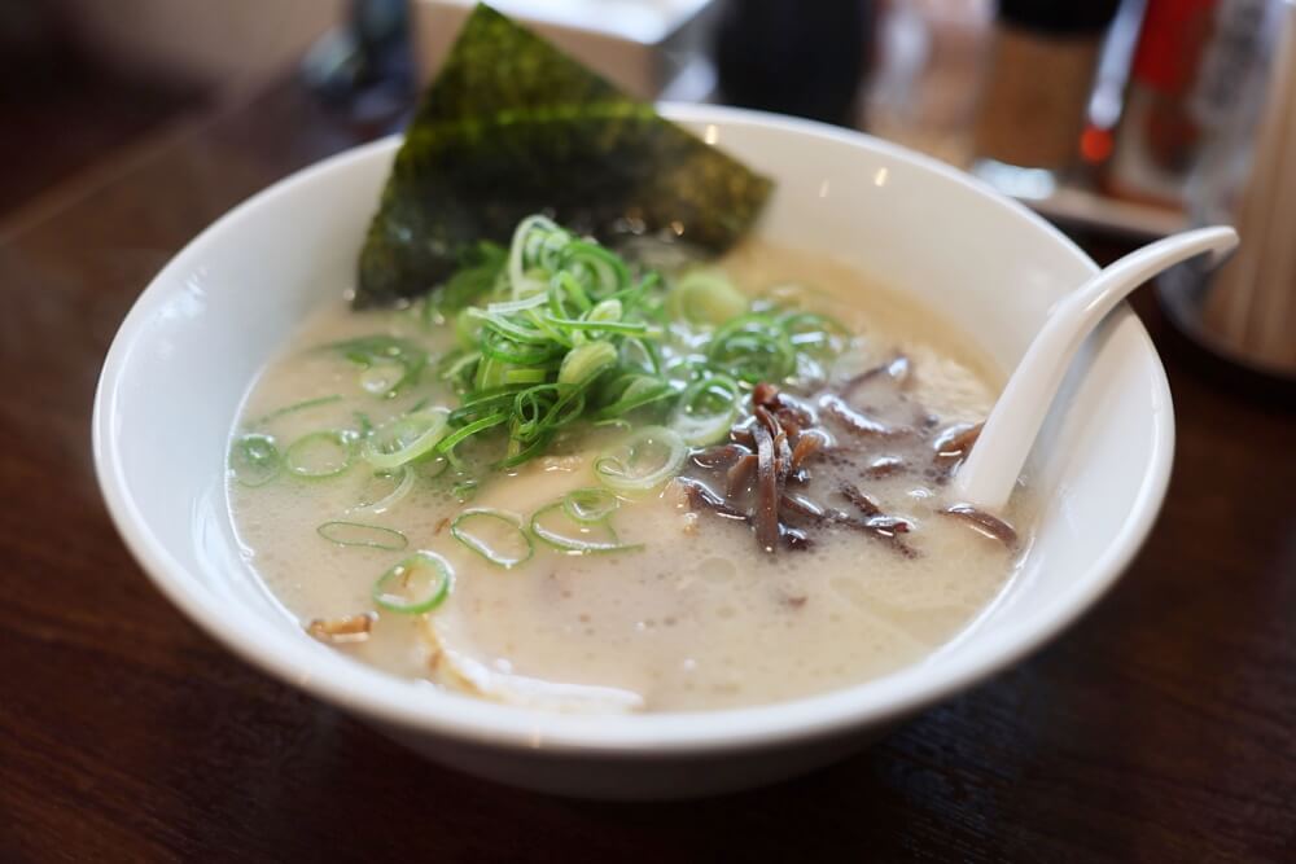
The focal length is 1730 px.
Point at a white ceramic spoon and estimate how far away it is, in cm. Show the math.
Location: (1056, 358)
Endpoints: (953, 498), (1220, 226)
Size in pixels = sqrt((1220 - 953)**2 + (498 - 226)**2) = 381 px
Actual size ~ 7.7 cm
Distance = focal length * actual size / size in pixels = 1730 * 7.7 / 381 = 35.0 cm
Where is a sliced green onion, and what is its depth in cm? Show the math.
Location: (576, 533)
Endpoints: (532, 520), (640, 548)
Size in pixels = sqrt((640 - 532)**2 + (548 - 520)**2) = 112 px
Actual size ~ 2.2 cm
Distance = focal length * actual size / size in pixels = 1730 * 2.2 / 112 = 34.0 cm
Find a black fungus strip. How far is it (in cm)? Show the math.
Location: (766, 490)
Endpoints: (762, 422), (769, 551)
Size in pixels = sqrt((769 - 762)**2 + (551 - 422)**2) = 129 px
Actual size ~ 2.5 cm
Distance = focal length * actual size / size in pixels = 1730 * 2.5 / 129 = 33.5 cm
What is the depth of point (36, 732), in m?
0.341
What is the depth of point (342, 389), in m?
0.386
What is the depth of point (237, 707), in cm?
34.4
